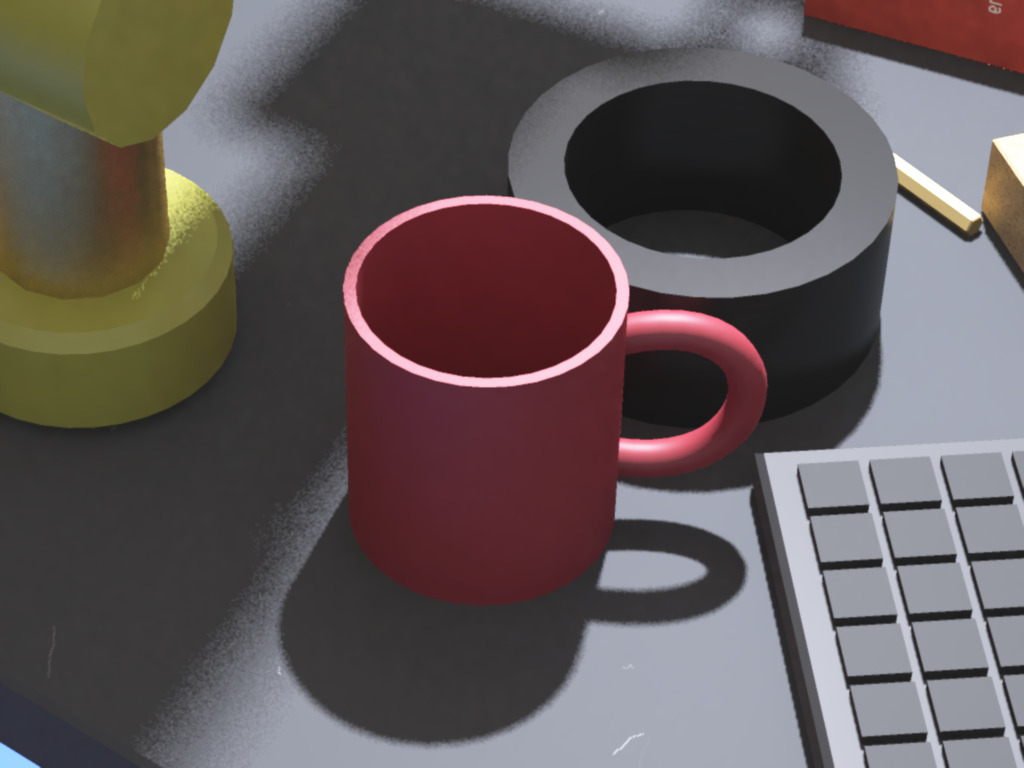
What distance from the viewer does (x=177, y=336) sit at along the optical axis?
31.98 inches

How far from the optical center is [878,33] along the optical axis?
95.8cm

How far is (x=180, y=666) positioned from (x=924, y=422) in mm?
216

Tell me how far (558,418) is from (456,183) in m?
0.176

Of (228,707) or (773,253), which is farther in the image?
(773,253)

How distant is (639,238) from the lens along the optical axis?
88.7cm

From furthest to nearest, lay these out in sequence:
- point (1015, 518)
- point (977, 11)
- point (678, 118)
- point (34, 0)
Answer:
point (977, 11), point (678, 118), point (1015, 518), point (34, 0)

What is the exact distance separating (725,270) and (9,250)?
18.9 centimetres

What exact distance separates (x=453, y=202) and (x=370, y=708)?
130mm

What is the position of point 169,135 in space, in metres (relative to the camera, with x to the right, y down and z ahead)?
(-0.103, -0.074, 0.916)

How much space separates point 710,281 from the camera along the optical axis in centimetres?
80.2

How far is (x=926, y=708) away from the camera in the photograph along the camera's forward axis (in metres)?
0.742

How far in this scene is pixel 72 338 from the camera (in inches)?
31.56

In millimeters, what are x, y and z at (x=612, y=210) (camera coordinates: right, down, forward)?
(29, -50, 887)

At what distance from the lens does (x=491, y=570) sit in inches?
30.44

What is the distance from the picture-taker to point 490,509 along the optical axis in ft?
2.486

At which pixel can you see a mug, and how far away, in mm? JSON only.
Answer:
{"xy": [516, 445], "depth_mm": 743}

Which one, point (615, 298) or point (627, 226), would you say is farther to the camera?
point (627, 226)
